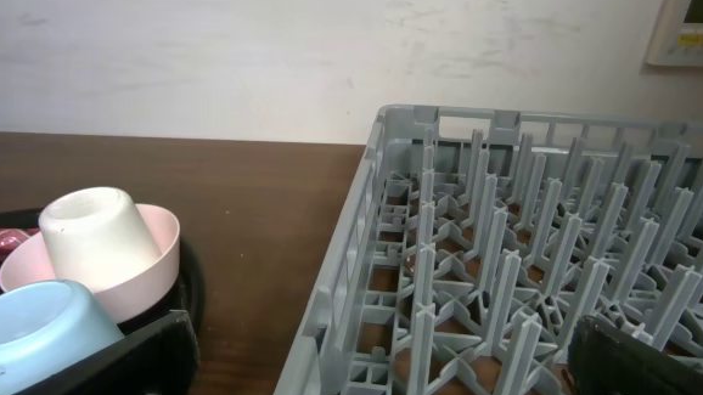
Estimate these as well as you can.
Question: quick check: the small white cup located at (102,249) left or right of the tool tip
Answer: left

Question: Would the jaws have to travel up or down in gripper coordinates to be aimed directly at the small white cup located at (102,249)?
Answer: It's down in the gripper's frame.

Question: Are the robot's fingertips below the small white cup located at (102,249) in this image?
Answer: Yes.

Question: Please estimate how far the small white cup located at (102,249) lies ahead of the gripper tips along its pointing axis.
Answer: About 0.177 meters, forward only.

